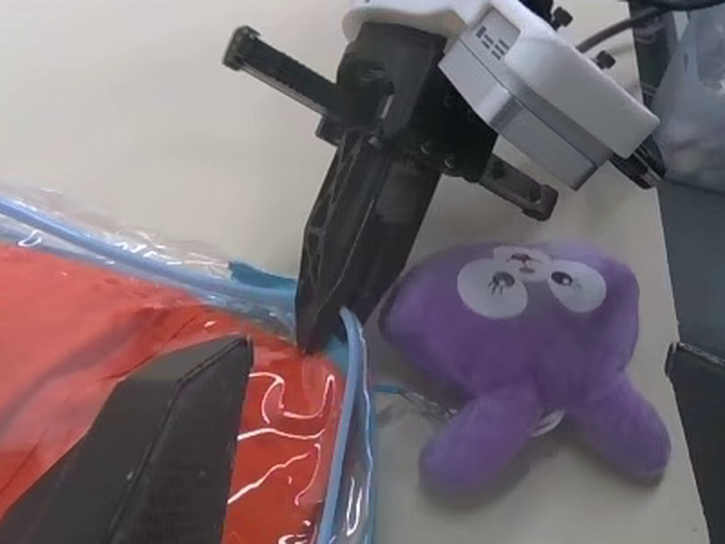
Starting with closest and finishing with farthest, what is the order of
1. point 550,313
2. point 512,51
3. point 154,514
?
point 154,514 < point 512,51 < point 550,313

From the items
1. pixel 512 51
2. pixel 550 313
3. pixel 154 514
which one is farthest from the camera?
pixel 550 313

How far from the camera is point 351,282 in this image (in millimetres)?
247

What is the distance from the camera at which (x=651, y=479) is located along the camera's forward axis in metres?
0.263

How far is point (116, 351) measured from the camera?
0.836 ft

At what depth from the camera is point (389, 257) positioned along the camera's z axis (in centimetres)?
25.0

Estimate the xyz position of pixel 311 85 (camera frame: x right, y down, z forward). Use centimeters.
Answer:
(-1.5, -5.8, 22.9)

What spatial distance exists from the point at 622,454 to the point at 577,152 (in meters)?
0.124

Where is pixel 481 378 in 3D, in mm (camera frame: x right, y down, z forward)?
(43, 38, 251)

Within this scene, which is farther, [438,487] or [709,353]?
[438,487]

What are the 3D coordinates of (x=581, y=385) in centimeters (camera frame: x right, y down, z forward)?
(8.0, 4.2, 25.3)

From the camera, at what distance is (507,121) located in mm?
194

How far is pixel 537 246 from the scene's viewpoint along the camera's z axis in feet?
0.927

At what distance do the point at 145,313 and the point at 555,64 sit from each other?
168 millimetres

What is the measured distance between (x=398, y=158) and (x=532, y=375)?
0.091m

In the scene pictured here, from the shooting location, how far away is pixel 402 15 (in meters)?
0.219

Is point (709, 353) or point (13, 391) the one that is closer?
point (709, 353)

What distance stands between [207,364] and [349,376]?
0.535 feet

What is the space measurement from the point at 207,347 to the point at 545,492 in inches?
7.79

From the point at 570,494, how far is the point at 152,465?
224 millimetres

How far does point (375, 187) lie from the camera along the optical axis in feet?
0.766

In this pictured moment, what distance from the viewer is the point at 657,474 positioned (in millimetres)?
263
